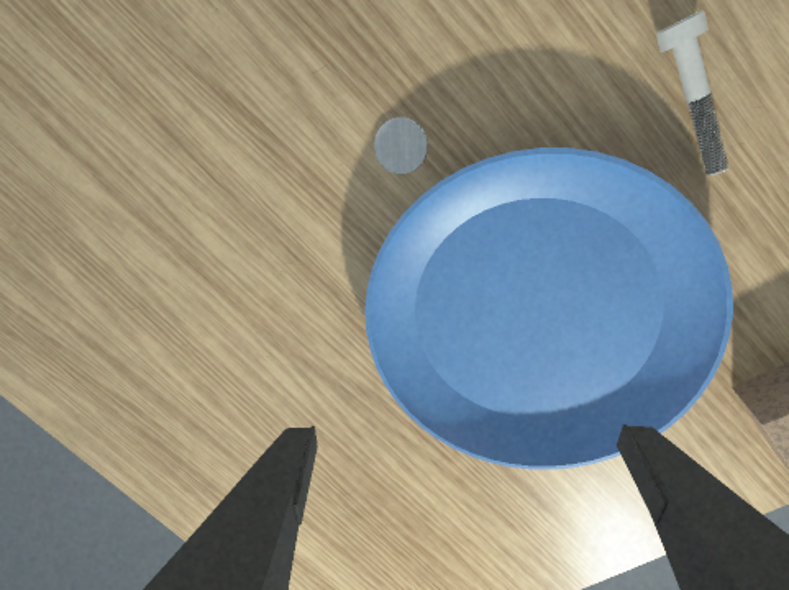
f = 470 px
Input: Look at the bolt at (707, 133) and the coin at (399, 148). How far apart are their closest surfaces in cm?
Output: Approx. 9.2 centimetres
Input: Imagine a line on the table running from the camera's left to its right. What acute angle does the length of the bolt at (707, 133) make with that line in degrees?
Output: Approx. 63 deg
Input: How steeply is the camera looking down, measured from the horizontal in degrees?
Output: Approx. 65 deg
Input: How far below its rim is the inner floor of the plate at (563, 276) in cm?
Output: Approx. 1.5 centimetres
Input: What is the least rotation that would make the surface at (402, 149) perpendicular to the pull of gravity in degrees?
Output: Approx. 0 deg
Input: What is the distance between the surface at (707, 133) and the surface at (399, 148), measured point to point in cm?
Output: Approx. 12.1 centimetres
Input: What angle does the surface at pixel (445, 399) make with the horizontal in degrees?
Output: Approx. 31 deg
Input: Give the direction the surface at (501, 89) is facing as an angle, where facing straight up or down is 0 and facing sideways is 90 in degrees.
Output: Approx. 0 deg
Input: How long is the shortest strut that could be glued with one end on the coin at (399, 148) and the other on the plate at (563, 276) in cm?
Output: Approx. 1.9 centimetres
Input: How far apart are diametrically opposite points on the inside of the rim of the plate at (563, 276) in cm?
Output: Approx. 15.3 centimetres
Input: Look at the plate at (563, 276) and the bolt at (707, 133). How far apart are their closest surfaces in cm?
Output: Approx. 1.6 centimetres
